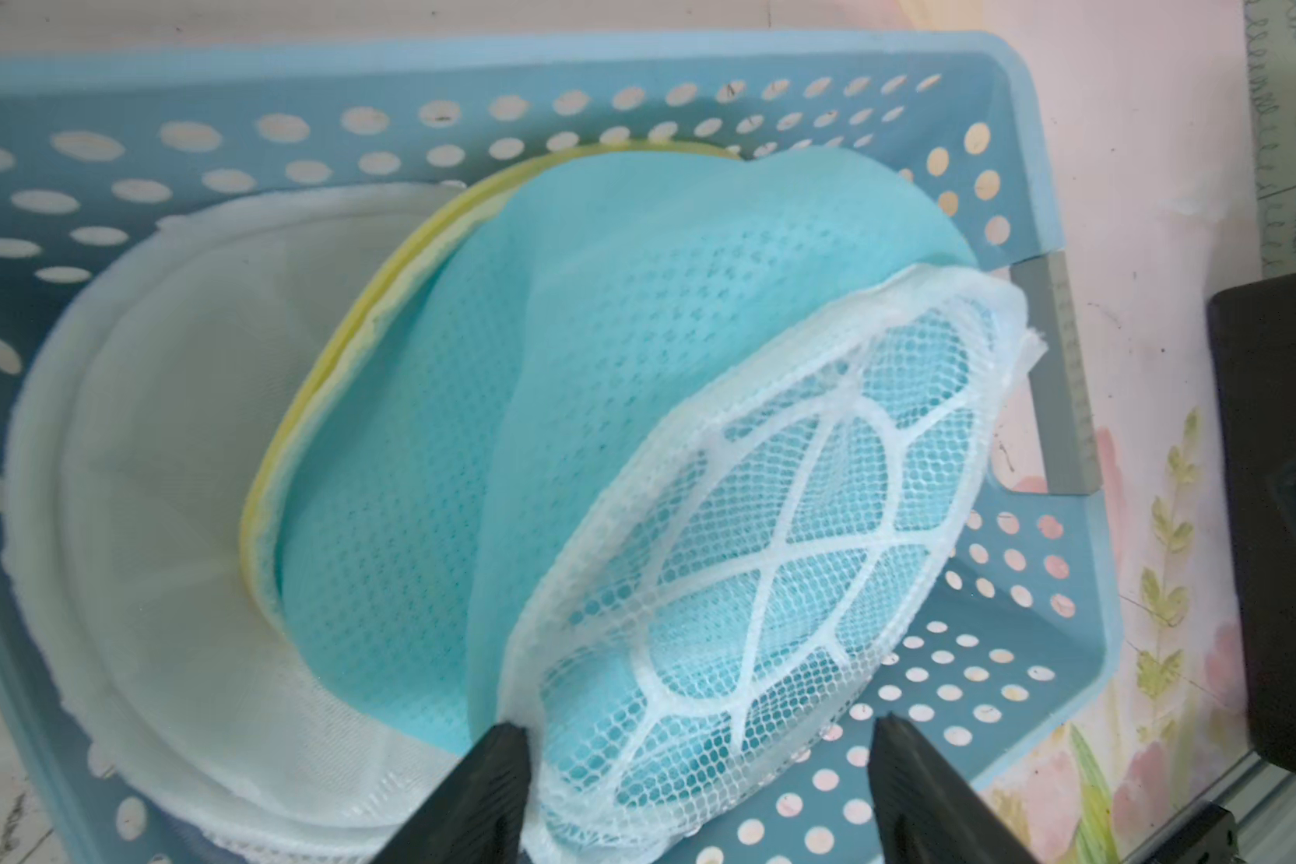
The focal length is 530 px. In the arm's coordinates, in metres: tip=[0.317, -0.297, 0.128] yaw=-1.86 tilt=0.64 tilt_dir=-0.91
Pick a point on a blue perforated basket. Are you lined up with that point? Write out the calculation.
Blue perforated basket: pixel (332, 114)
Going straight down, the gripper lands at: (580, 610)
Error right in the picture ≈ -0.065 m
Error up in the picture ≈ 0.117 m
Picture right, in the arm's axes = (cos(yaw), sin(yaw)) = (cos(-1.86), sin(-1.86)) = (-0.285, -0.958)
Picture up, in the arm's axes = (-sin(yaw), cos(yaw)) = (0.958, -0.285)
Move = error right × picture right + error up × picture up = -0.065 × (-0.285, -0.958) + 0.117 × (0.958, -0.285) = (0.131, 0.029) m
Target = tip + move = (0.317, -0.297) + (0.131, 0.029) = (0.448, -0.268) m
Distance to move = √(0.131² + 0.029²) = 0.134 m
Lined up (within 0.02 m)? 0.134 ≥ 0.02, so no
